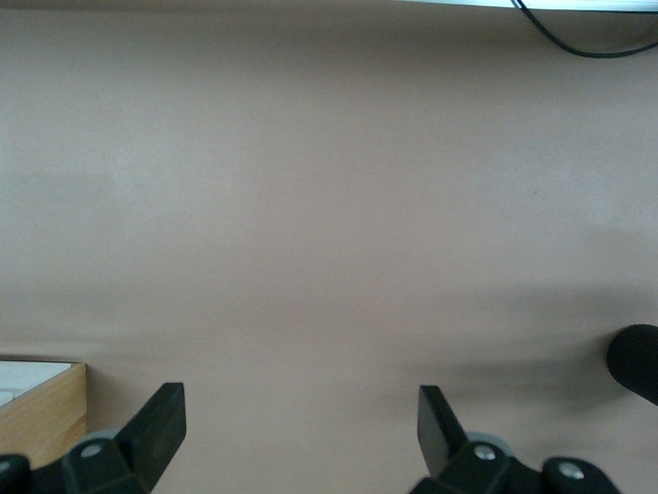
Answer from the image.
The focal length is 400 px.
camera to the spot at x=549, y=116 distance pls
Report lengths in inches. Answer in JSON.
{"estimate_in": 21.4}
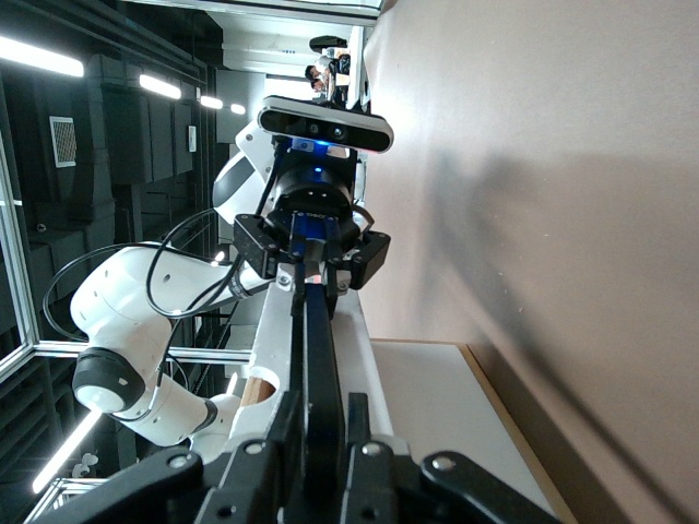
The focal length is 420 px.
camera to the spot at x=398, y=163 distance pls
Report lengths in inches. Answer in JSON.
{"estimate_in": 34.1}
